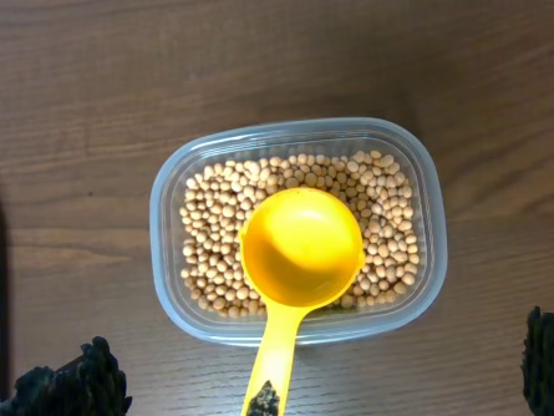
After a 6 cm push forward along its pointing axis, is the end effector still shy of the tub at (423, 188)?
yes

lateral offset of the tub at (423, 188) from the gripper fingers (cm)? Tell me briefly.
About 6.3 cm right.

